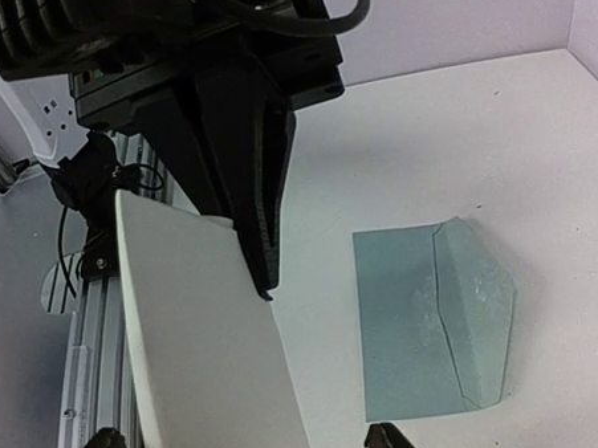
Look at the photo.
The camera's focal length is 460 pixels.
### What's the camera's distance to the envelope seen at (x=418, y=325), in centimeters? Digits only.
44.5

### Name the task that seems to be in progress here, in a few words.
handling paper and an envelope

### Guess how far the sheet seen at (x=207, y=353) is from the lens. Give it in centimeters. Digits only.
11.8

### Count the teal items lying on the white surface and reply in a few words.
one teal item

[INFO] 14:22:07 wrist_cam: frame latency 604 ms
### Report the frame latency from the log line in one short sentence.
The frame latency is 604 ms.

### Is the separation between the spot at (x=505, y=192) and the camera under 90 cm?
Yes

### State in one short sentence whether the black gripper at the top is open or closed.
The gripper looks closed on a white sheet.

